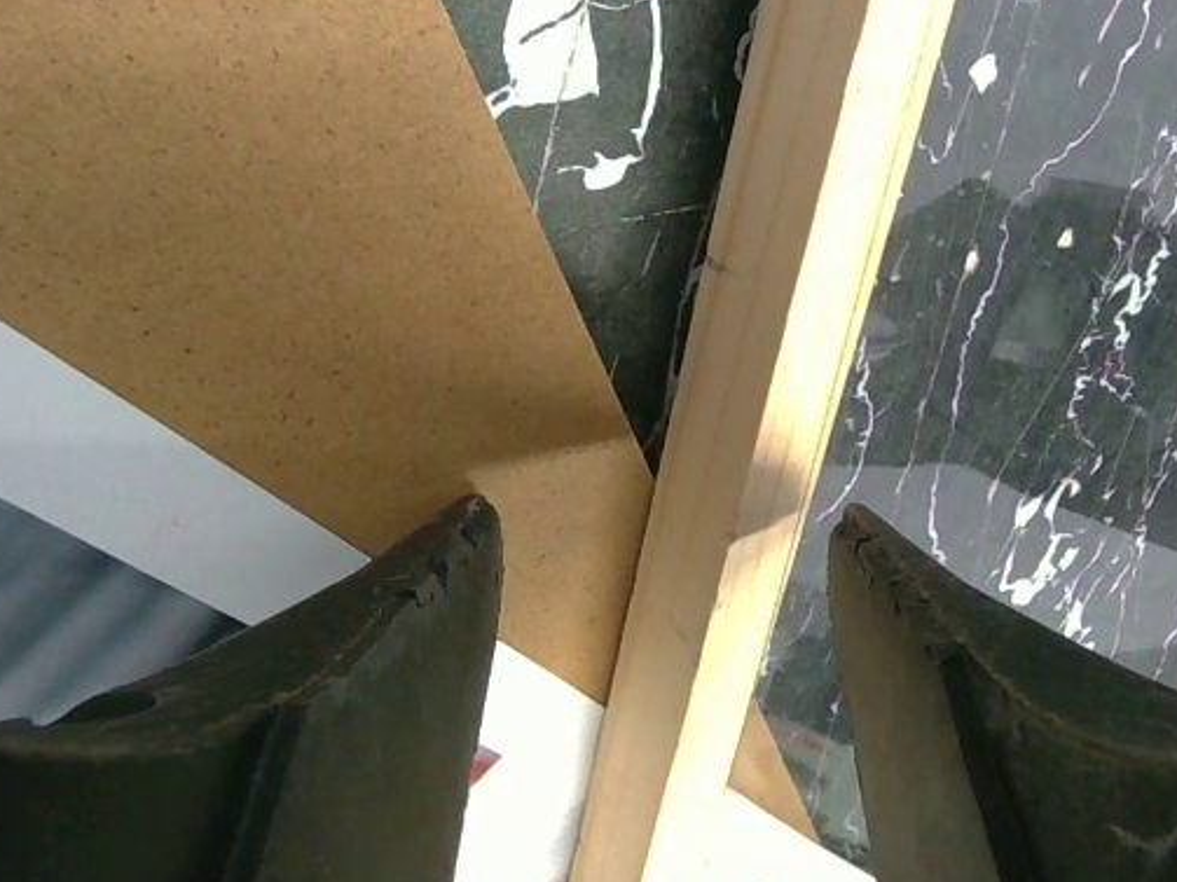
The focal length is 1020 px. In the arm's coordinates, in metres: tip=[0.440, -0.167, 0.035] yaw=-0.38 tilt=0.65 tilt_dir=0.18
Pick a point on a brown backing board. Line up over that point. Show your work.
Brown backing board: at (171, 127)
Where the gripper would land: (611, 465)
Offset right in the image ≈ -0.050 m
Offset up in the image ≈ 0.062 m
Image right, in the arm's axes = (cos(yaw), sin(yaw)) = (cos(-0.38), sin(-0.38)) = (0.929, -0.371)
Image up, in the arm's axes = (-sin(yaw), cos(yaw)) = (0.371, 0.929)
Move = offset right · image right + offset up · image up = -0.050 · (0.929, -0.371) + 0.062 · (0.371, 0.929) = (-0.023, 0.076) m
Target = tip + move = (0.440, -0.167) + (-0.023, 0.076) = (0.417, -0.091) m
Length of the move = √((-0.023)² + 0.076²) = 0.079 m
Lined up already (within 0.02 m)? 0.079 ≥ 0.02, so no
